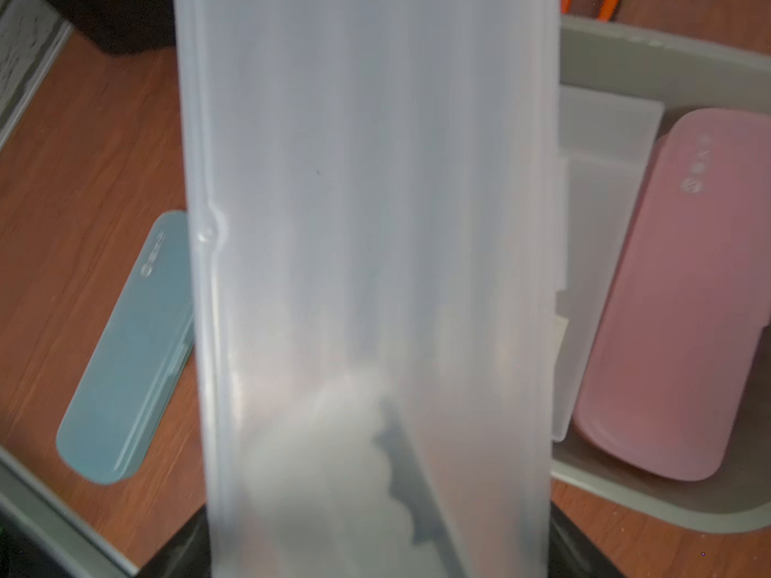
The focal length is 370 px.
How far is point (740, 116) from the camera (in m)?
0.233
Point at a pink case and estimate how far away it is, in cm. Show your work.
Position in the image: (695, 284)
Endpoints: (638, 466), (751, 113)
Apparent span = sqrt((751 - 638)^2 + (466 - 113)^2) = 371 px
Actual span: about 21.7 cm
Distance = focal length * actual span / apparent span = 370 * 21.7 / 371 = 21.6 cm
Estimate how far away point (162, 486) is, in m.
0.299
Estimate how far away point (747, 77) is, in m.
0.225
